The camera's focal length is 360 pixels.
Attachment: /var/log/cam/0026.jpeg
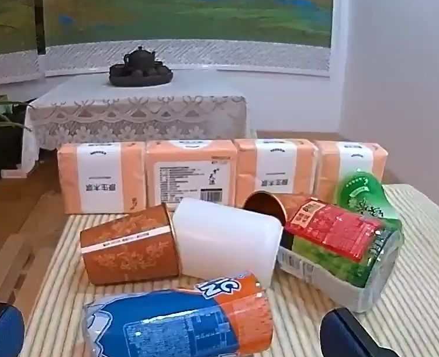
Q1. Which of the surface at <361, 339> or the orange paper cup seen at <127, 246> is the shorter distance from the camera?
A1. The surface at <361, 339>.

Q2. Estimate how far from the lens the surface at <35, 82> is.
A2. 64.7 in.

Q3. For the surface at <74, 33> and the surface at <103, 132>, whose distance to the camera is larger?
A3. The surface at <74, 33>.

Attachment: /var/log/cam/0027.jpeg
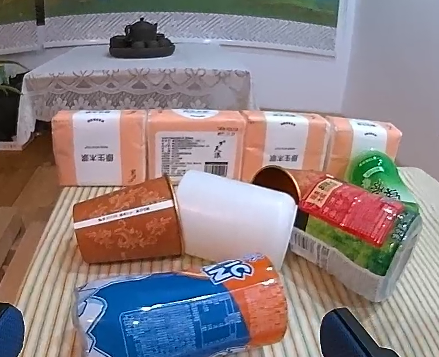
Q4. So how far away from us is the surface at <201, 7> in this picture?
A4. 64.4 in.

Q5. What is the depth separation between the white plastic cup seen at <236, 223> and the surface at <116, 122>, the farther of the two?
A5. 4.5 in.

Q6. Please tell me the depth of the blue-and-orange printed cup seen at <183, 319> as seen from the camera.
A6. 7.5 in.

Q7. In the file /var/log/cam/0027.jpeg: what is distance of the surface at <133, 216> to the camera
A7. 11.0 in.

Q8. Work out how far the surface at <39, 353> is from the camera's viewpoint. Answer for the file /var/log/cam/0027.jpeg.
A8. 8.2 in.

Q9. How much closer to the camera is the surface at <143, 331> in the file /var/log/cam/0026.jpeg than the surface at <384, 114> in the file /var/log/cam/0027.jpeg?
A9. 53.4 in.

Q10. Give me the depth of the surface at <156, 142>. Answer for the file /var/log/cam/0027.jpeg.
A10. 16.2 in.

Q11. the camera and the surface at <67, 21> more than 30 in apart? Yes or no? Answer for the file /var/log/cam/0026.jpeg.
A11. Yes.

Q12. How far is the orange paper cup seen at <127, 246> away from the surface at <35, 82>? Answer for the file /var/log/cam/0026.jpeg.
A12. 66.4 in.

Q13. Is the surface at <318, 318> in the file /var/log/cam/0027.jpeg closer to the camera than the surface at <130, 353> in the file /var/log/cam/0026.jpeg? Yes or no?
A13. No.

